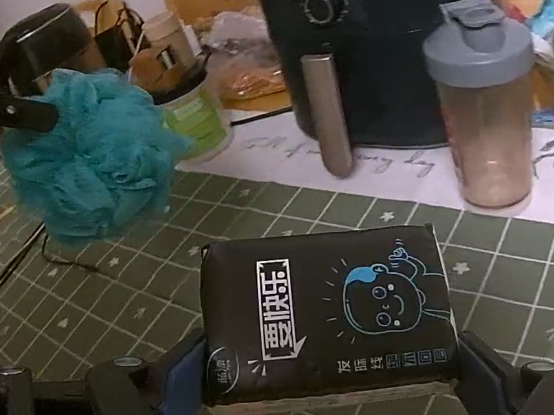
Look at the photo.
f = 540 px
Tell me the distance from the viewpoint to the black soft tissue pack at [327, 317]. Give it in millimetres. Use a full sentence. The distance from the camera to the black soft tissue pack at [327, 317] is 131 mm.
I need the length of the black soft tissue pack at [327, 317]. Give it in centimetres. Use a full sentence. From one end to the other, the black soft tissue pack at [327, 317] is roughly 6.3 cm.
